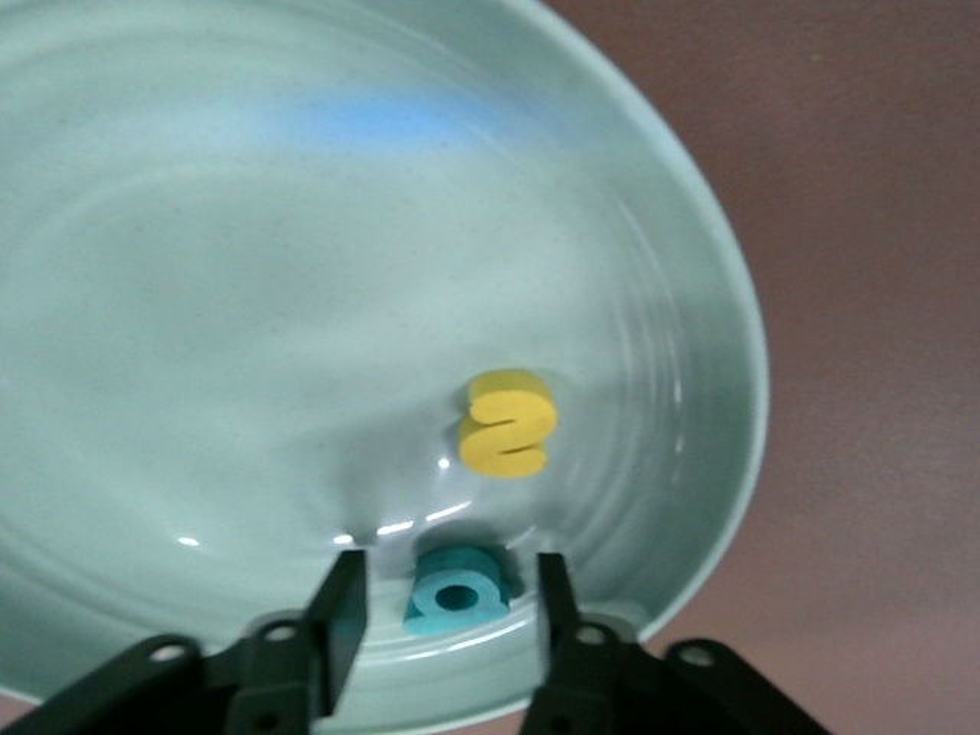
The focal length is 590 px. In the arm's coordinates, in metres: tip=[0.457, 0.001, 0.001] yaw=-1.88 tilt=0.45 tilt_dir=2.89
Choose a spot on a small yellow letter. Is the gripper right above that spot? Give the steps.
Small yellow letter: pixel (512, 417)
Where the gripper would land: (454, 585)
Gap right in the image ~ 0.016 m
Gap up in the image ~ 0.062 m
Image right, in the arm's axes = (cos(yaw), sin(yaw)) = (cos(-1.88), sin(-1.88)) = (-0.304, -0.953)
Image up, in the arm's axes = (-sin(yaw), cos(yaw)) = (0.953, -0.304)
Move = gap right * image right + gap up * image up = 0.016 * (-0.304, -0.953) + 0.062 * (0.953, -0.304) = (0.054, -0.034) m
New position = tip + move = (0.457, 0.001) + (0.054, -0.034) = (0.511, -0.033) m
Distance to move = sqrt(0.054**2 + (-0.034)**2) = 0.064 m
Lined up (within 0.02 m)? 0.064 >= 0.02, so no
